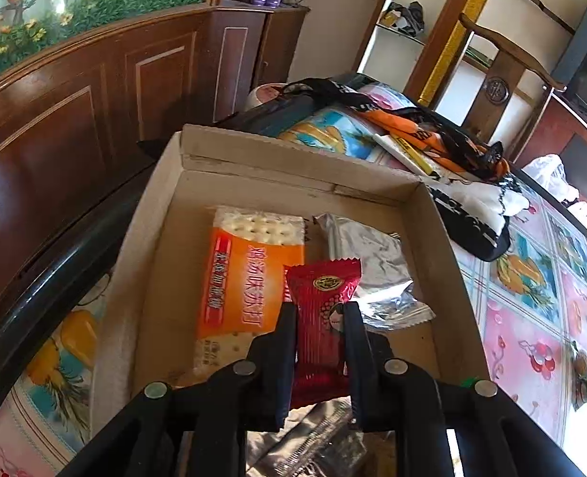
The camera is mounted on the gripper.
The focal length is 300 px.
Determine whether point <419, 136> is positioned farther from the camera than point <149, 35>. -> No
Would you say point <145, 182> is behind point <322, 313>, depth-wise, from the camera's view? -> Yes
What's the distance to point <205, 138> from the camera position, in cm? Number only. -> 20.0
